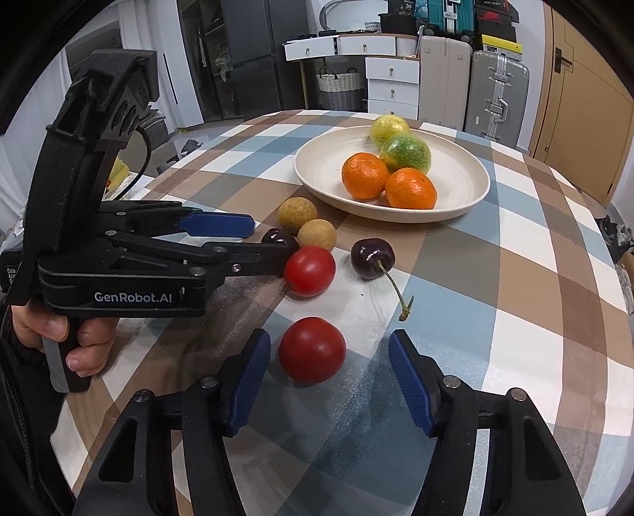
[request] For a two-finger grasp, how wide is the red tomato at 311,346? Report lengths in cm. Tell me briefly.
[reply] I'd put it at 3.3 cm.
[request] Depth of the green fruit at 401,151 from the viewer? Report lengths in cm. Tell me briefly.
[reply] The depth is 20.1 cm.
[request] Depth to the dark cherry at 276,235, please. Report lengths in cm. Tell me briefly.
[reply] Maybe 16.7 cm.
